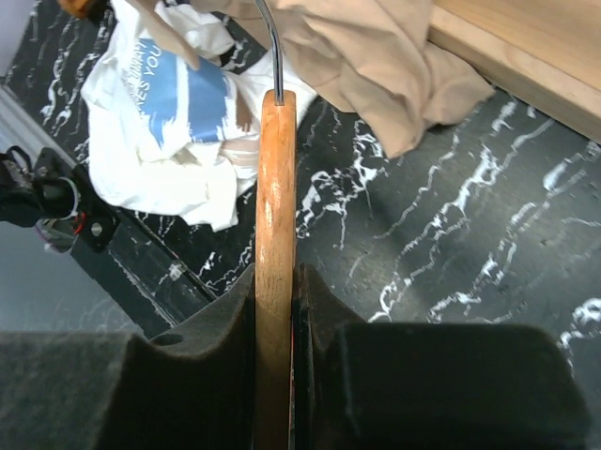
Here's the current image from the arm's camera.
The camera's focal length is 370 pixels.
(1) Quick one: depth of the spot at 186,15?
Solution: Its depth is about 0.457 meters.
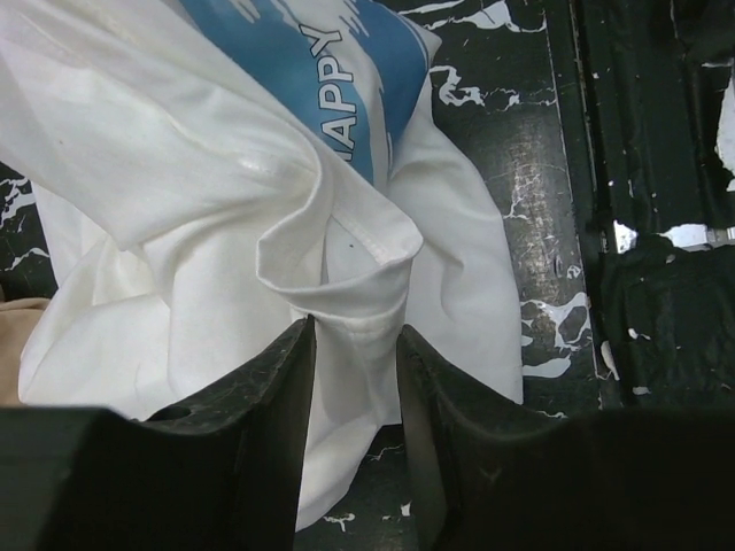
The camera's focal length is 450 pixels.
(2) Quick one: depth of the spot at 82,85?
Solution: Its depth is about 0.127 meters.
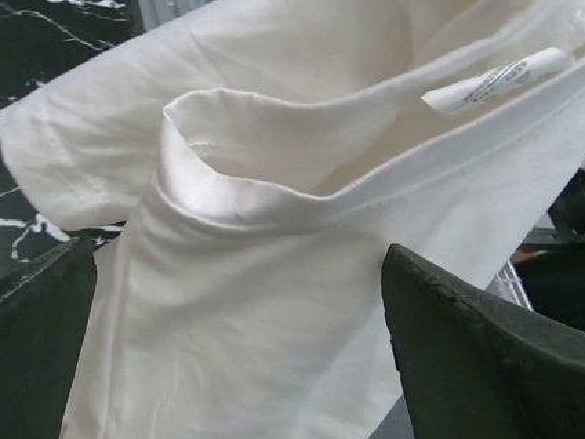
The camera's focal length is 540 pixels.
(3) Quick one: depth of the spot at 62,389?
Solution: Its depth is about 0.123 meters.
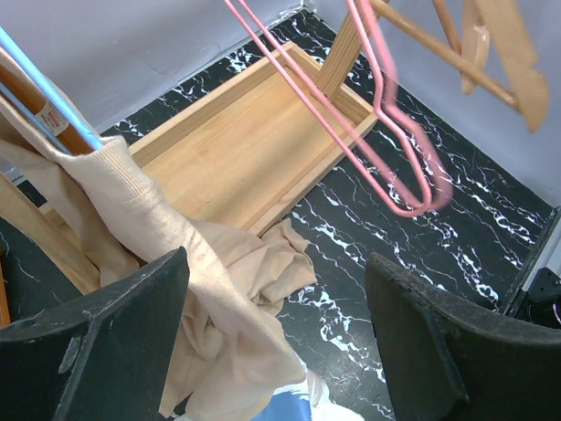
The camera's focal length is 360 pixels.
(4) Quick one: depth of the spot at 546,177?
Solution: Its depth is about 0.738 meters.
